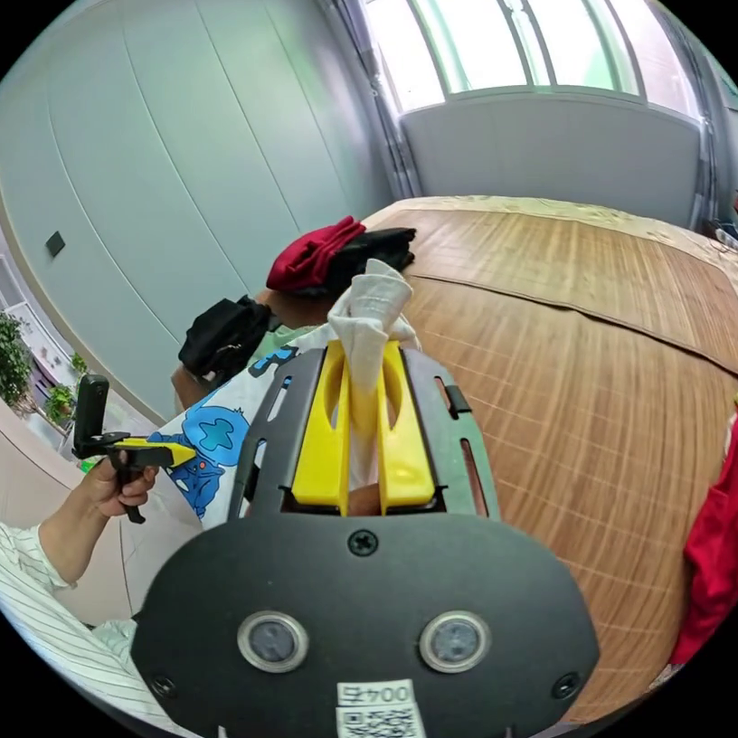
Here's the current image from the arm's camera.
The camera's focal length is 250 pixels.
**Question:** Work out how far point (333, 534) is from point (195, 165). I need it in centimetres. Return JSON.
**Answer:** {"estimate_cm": 237.6}

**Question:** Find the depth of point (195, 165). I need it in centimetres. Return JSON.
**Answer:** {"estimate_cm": 125.6}

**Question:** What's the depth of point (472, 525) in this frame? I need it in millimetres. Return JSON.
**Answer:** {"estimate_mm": 49}

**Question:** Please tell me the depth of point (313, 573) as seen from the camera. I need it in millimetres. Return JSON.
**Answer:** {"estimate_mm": 42}

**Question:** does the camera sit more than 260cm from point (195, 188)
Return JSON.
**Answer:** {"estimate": false}

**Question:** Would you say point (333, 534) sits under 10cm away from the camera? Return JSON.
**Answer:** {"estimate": true}

